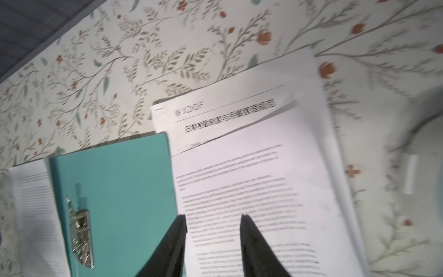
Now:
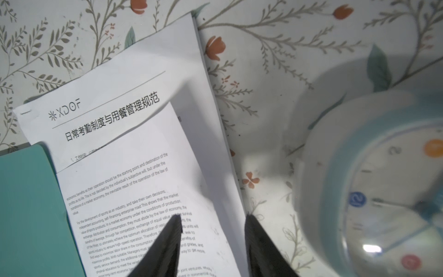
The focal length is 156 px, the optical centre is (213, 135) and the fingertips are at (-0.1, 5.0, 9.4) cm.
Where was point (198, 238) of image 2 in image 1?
[301, 216]
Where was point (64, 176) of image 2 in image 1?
[177, 159]
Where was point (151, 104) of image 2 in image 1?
[267, 108]
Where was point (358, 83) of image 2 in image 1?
out of view
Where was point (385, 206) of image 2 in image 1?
out of view
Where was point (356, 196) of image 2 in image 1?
out of view
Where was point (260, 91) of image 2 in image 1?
[365, 103]
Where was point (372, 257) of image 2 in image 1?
out of view
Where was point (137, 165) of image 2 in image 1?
[248, 153]
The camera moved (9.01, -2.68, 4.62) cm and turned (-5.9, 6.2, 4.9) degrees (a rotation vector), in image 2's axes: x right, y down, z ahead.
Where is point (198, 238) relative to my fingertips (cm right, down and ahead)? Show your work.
Same point in image 1: (301, 216)
Lens distortion: small
Without the rotation = (301, 216) rotated by (5.9, -6.2, -4.9) degrees = (282, 187)
Disparity in x = 282 - 198 = 84 px
Pixels from centre = 282 - 213 = 69 px
Depth = (focal length * move right - pixels from centre * move ahead) / disparity = (156 * 9.01 - 69 * 4.62) / 84 = (1405.56 - 318.78) / 84 = 1086.78 / 84 = 12.9 cm
Right of the camera ~ -1.2 cm
Down from the camera ~ 8.0 cm
Offset = (right, down, depth) - fingertips = (-1.2, 8.0, 12.9) - (-0.1, 5.0, 9.4) = (-1.1, 3.0, 3.5) cm
Between the fingers? no
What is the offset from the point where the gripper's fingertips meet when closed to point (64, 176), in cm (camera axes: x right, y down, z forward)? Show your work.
Same point in image 1: (177, 159)
Lens distortion: small
Without the rotation = (177, 159) rotated by (5.9, -6.2, -4.9) degrees = (161, 147)
Disparity in x = 161 - 64 = 97 px
Pixels from centre = 161 - 213 = -52 px
Depth = (focal length * move right - pixels from centre * move ahead) / disparity = (156 * 9.01 - (-52) * 4.62) / 97 = (1405.56 - (-240.24)) / 97 = 1645.8 / 97 = 17.0 cm
Right of the camera ~ -16.3 cm
Down from the camera ~ 4.2 cm
Offset = (right, down, depth) - fingertips = (-16.3, 4.2, 17.0) - (-0.1, 5.0, 9.4) = (-16.2, -0.8, 7.6) cm
Between the fingers? no
